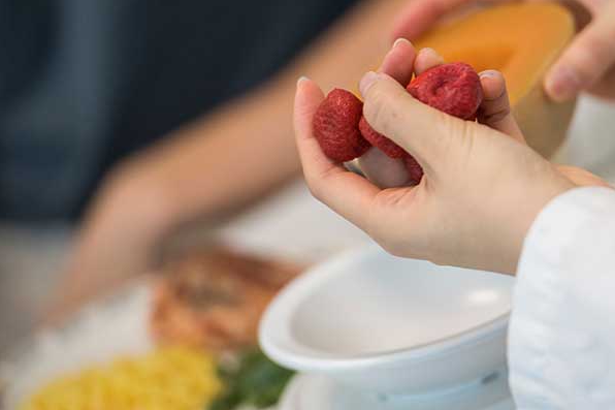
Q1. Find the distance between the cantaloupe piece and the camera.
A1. 77.5cm

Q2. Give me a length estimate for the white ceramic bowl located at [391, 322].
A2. 13.3cm

